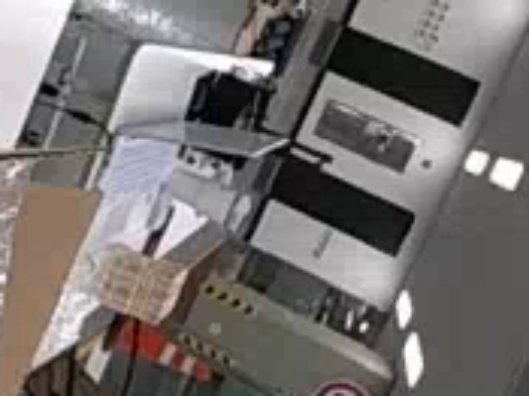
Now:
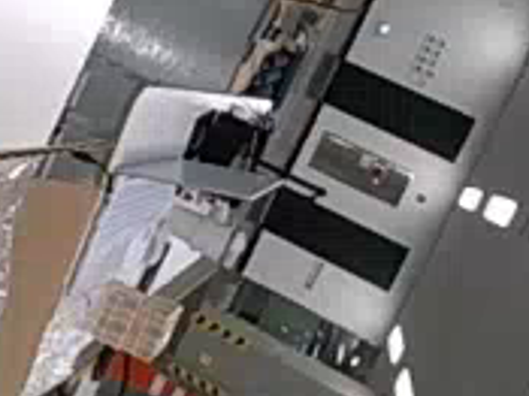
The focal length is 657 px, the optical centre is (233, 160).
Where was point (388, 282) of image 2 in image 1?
[395, 248]
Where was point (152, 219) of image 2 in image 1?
[155, 181]
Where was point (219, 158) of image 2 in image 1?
[221, 120]
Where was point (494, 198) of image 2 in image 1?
[500, 161]
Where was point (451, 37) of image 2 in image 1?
[455, 0]
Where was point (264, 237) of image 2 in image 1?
[271, 206]
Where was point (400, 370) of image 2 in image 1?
[409, 334]
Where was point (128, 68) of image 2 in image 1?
[127, 34]
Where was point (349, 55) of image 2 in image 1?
[351, 21]
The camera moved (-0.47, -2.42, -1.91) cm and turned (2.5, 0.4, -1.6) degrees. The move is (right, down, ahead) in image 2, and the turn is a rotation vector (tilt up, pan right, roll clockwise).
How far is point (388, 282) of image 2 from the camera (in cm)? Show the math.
Match in image 1: (395, 248)
Lens distortion: small
Corrected for the turn = (395, 248) rotated by (-2.5, -0.4, 1.6) degrees = (388, 282)
Shift in x = 388 - 388 = 0 px, too small to triangulate
Depth by eye ≈ 1056.9 cm
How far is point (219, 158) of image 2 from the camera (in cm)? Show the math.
Match in image 1: (221, 120)
Lens distortion: small
Corrected for the turn = (221, 120) rotated by (-2.5, -0.4, 1.6) degrees = (217, 148)
Shift in y = 148 - 158 = -10 px
Pixels from centre = 148 - 160 = -12 px
Depth = (focal length × move down - pixels from centre × move ahead) / shift = (657 × (-2.42) - (-12) × (-1.91)) / (-10) = (-1589.94 - 22.92) / (-10) = -1612.86 / (-10) = 161.3 cm
